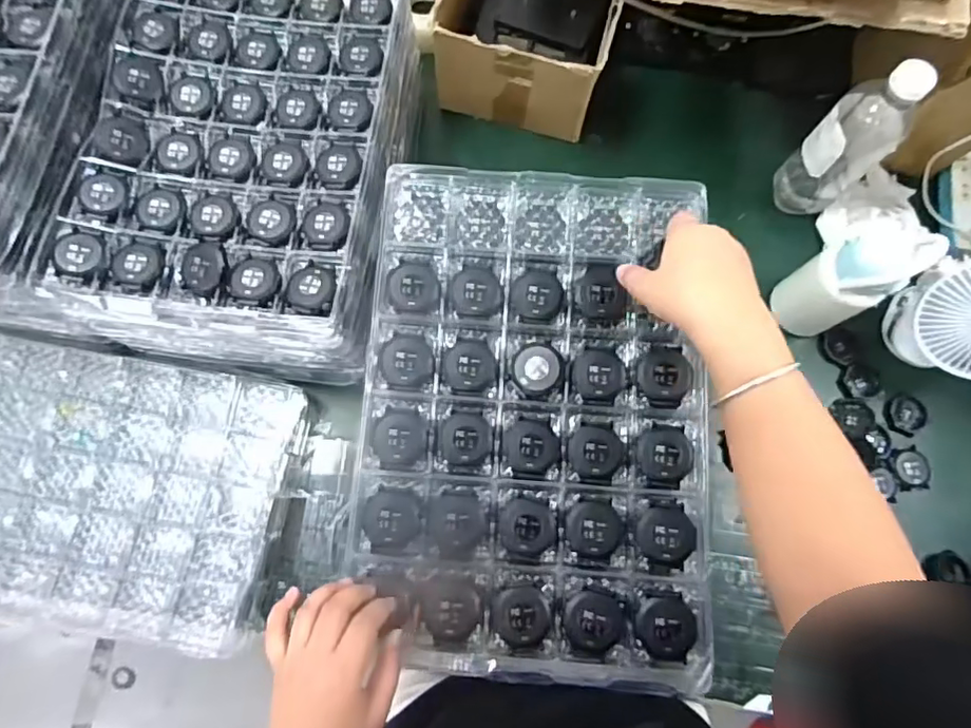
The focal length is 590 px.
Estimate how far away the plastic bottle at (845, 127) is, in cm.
72.2
